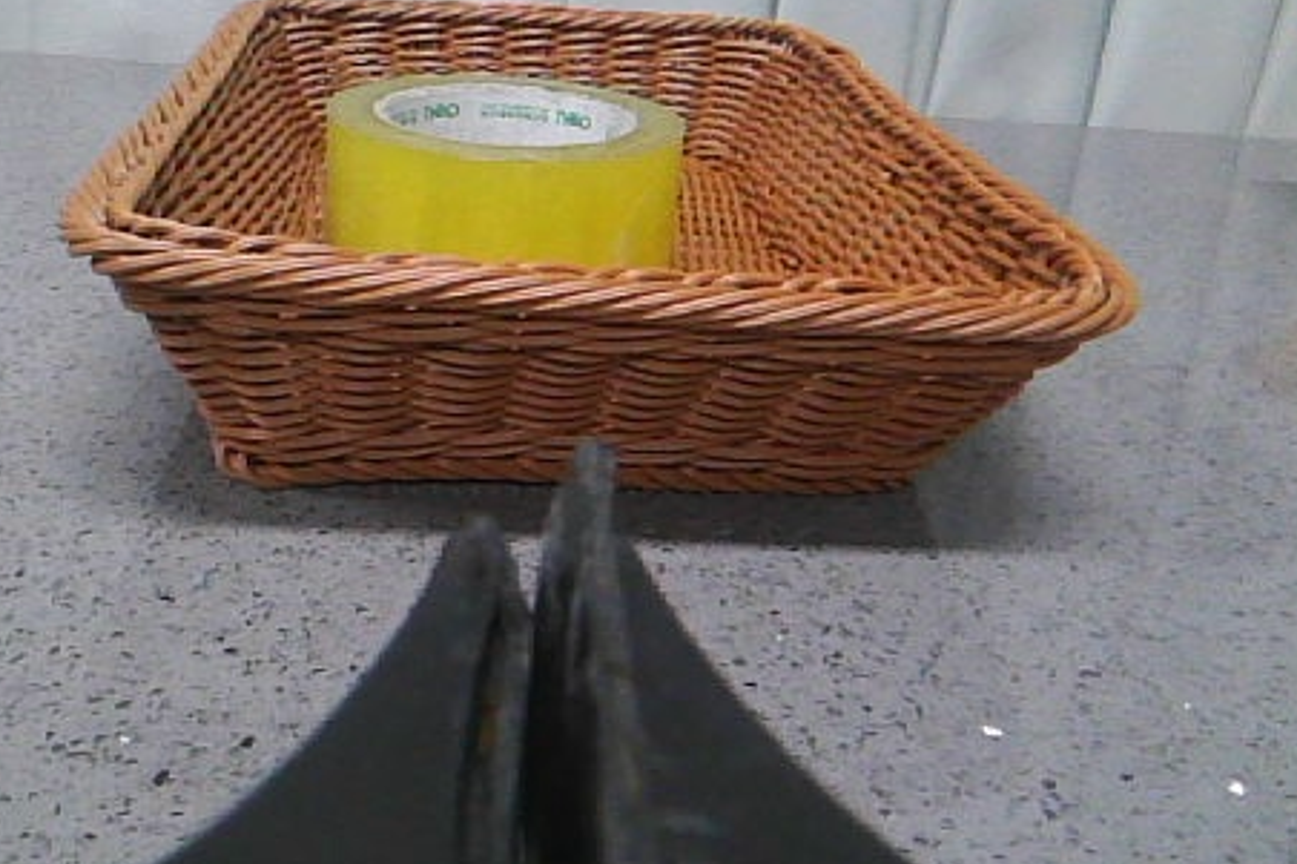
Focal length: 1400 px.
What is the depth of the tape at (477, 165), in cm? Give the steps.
Physical span ≈ 10.3 cm
Edges: (328, 159), (678, 177)
Apparent span = sqrt((678 - 328)^2 + (177 - 159)^2) = 350 px
Depth = focal length * physical span / apparent span = 1400 * 10.3 / 350 = 41.2 cm
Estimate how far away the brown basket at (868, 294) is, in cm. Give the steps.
Physical span ≈ 23.8 cm
Edges: (67, 238), (1102, 251)
Apparent span = sqrt((1102 - 67)^2 + (251 - 238)^2) = 1035 px
Depth = focal length * physical span / apparent span = 1400 * 23.8 / 1035 = 32.2 cm
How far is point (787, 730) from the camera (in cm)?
26.4
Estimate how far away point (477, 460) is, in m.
0.33
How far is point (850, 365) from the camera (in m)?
0.30
